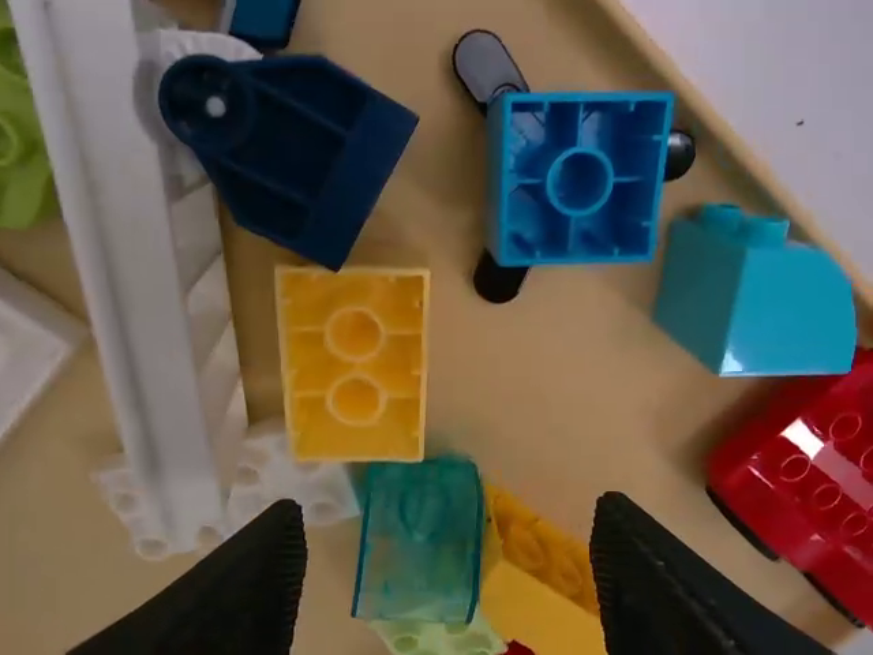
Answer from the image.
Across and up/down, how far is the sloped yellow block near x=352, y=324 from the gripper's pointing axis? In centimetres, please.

left 2.2cm, then up 2.2cm

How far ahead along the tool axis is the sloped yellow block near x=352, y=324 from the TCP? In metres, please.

0.037m

